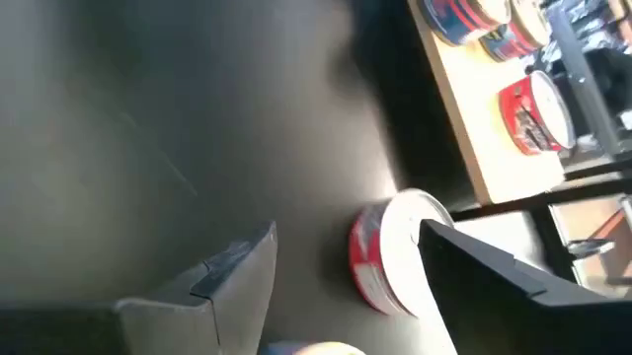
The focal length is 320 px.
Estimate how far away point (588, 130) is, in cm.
242.8
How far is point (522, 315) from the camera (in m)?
0.059
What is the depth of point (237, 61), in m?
0.209
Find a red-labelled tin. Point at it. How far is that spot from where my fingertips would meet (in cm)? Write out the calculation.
Where the fingertips would meet: pixel (354, 233), depth ~ 10.9 cm
Red-labelled tin: pixel (536, 117), depth ~ 30.1 cm
Forward = object depth - fingertip depth = 30.1 - 10.9 = 19.2 cm
Right of the fingertips ~ 19.1 cm
Down from the fingertips ~ -7.6 cm
Total distance = sqrt(forward**2 + right**2 + down**2) = sqrt(19.2**2 + 19.1**2 + (-7.6)**2) = 28.1 cm
